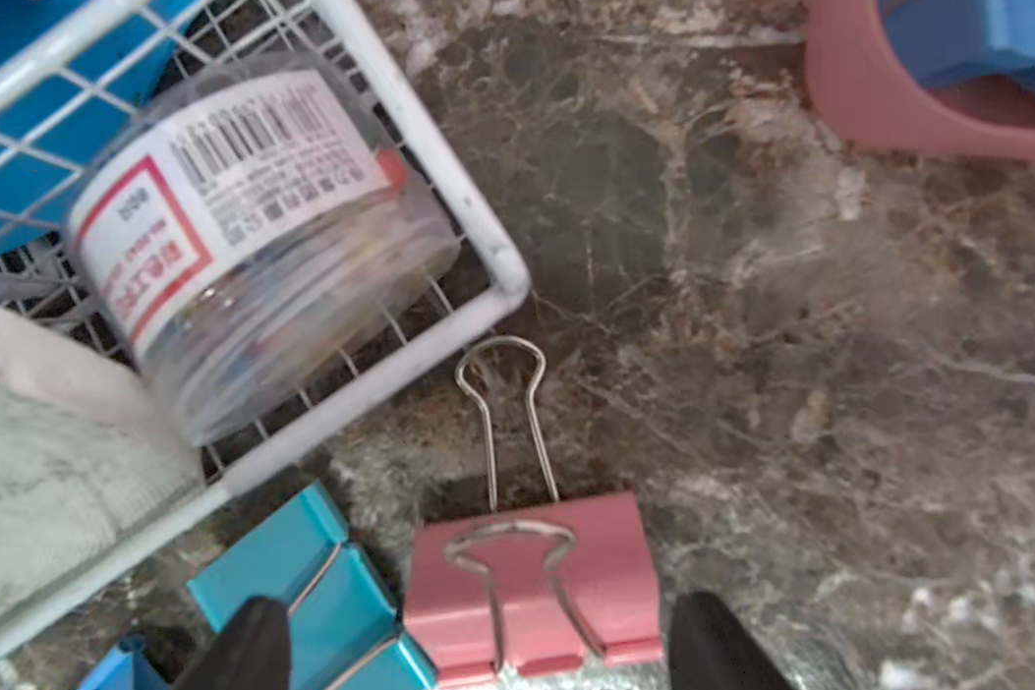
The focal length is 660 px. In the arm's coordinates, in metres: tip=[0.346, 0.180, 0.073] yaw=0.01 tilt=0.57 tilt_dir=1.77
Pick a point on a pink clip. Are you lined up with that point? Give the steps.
Pink clip: pixel (533, 590)
Going straight down, the gripper lands at: (502, 529)
Error right in the image ≈ 0.007 m
Error up in the image ≈ -0.008 m
Image right, in the arm's axes = (cos(yaw), sin(yaw)) = (cos(0.01), sin(0.01)) = (1.000, 0.010)
Image up, in the arm's axes = (-sin(yaw), cos(yaw)) = (-0.010, 1.000)
Move = error right × image right + error up × image up = 0.007 × (1.000, 0.010) + (-0.008) × (-0.010, 1.000) = (0.007, -0.008) m
Target = tip + move = (0.346, 0.180) + (0.007, -0.008) = (0.353, 0.172) m
Length of the move = √(0.007² + (-0.008)²) = 0.011 m
Lined up (within 0.02 m)? 0.011 < 0.02, so yes
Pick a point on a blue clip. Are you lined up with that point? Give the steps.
Blue clip: pixel (363, 667)
Going straight down, the gripper lands at: (502, 529)
Error right in the image ≈ -0.030 m
Error up in the image ≈ -0.028 m
Image right, in the arm's axes = (cos(yaw), sin(yaw)) = (cos(0.01), sin(0.01)) = (1.000, 0.010)
Image up, in the arm's axes = (-sin(yaw), cos(yaw)) = (-0.010, 1.000)
Move = error right × image right + error up × image up = -0.030 × (1.000, 0.010) + (-0.028) × (-0.010, 1.000) = (-0.030, -0.028) m
Target = tip + move = (0.346, 0.180) + (-0.030, -0.028) = (0.316, 0.152) m
Length of the move = √((-0.030)² + (-0.028)²) = 0.041 m
Lined up (within 0.02 m)? 0.041 ≥ 0.02, so no
